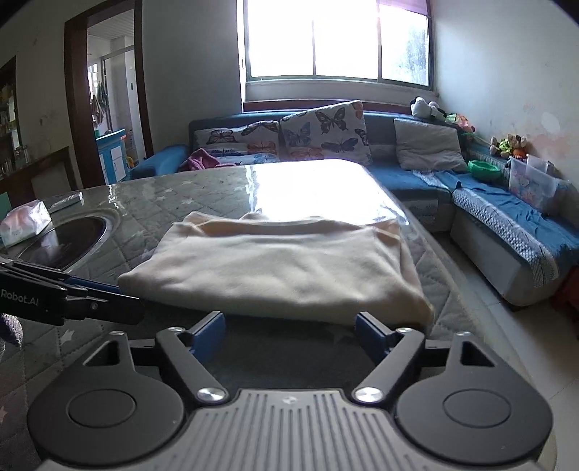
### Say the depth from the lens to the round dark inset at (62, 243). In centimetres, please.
35.2

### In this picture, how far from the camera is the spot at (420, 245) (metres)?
0.303

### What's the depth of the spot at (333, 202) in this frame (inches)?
16.2

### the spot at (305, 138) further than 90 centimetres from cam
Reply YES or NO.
YES

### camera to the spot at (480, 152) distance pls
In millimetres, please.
1620

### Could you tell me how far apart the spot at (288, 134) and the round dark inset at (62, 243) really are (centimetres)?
162.1

